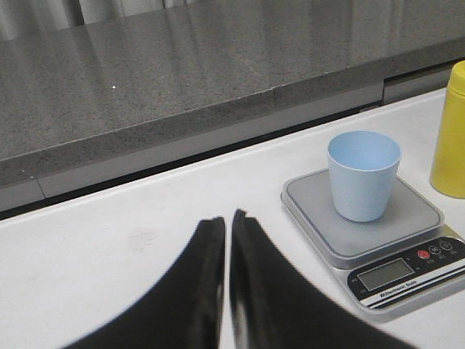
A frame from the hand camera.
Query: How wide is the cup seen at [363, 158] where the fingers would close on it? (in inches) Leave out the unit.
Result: 2.5
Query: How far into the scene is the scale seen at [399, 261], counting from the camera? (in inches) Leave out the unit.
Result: 17.2
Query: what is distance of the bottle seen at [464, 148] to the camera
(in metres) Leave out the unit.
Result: 0.493
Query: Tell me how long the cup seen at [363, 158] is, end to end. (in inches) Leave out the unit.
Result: 3.9
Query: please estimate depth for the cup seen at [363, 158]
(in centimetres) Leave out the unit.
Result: 47.5
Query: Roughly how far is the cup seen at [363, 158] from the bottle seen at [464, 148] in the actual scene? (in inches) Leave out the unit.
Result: 5.0
